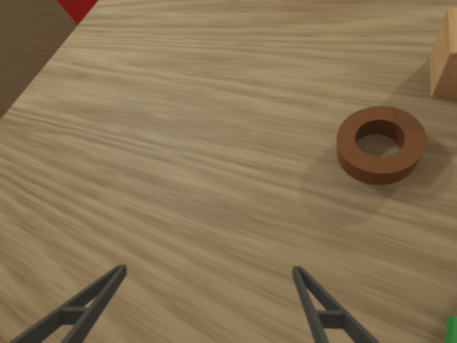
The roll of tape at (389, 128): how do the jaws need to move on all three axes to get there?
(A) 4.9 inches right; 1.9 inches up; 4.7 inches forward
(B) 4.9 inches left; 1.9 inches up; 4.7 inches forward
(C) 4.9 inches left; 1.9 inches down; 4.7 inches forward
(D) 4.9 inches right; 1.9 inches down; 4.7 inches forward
A
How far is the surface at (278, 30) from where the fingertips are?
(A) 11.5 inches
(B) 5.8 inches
A
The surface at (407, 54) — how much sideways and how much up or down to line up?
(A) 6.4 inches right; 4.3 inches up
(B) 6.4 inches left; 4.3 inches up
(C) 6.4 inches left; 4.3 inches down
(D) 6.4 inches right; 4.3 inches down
A
